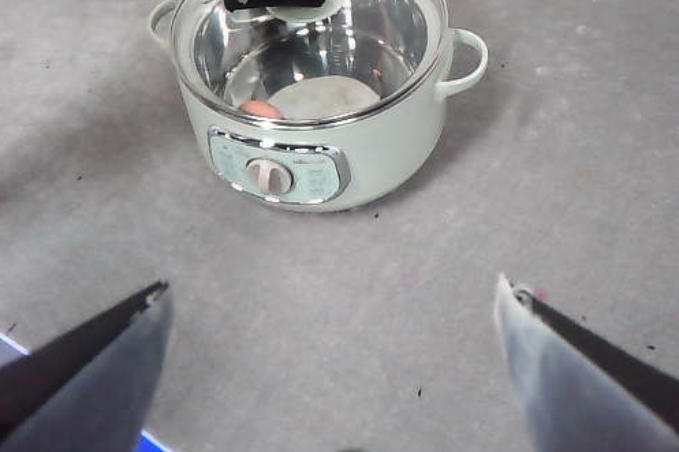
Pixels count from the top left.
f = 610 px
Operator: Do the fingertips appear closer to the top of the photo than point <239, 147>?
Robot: no
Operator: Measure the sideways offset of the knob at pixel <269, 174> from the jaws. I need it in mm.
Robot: left by 60mm
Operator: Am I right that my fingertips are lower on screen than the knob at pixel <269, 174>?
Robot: yes
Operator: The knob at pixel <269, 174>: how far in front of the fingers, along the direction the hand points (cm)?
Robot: approx. 34.4cm
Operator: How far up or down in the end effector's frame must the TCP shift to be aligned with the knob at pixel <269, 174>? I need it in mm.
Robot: down by 102mm
